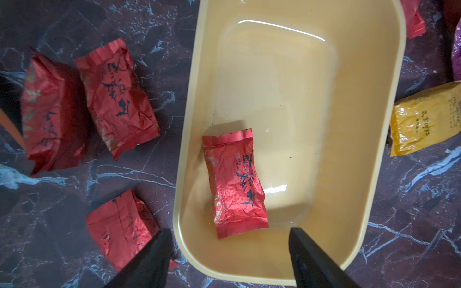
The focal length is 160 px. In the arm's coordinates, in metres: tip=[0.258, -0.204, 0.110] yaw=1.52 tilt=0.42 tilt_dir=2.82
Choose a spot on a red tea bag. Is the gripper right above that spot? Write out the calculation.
Red tea bag: pixel (239, 209)
Going straight down, the gripper lands at: (222, 195)
Error right in the picture ≈ 0.016 m
Error up in the picture ≈ -0.013 m
Picture right, in the arm's axes = (cos(yaw), sin(yaw)) = (cos(1.52), sin(1.52)) = (0.051, 0.999)
Picture up, in the arm's axes = (-sin(yaw), cos(yaw)) = (-0.999, 0.051)
Move = error right × picture right + error up × picture up = 0.016 × (0.051, 0.999) + (-0.013) × (-0.999, 0.051) = (0.014, 0.015) m
Target = tip + move = (0.258, -0.204) + (0.014, 0.015) = (0.272, -0.189) m
Length of the move = √(0.014² + 0.015²) = 0.021 m
Lined up (within 0.02 m)? 0.021 ≥ 0.02, so no
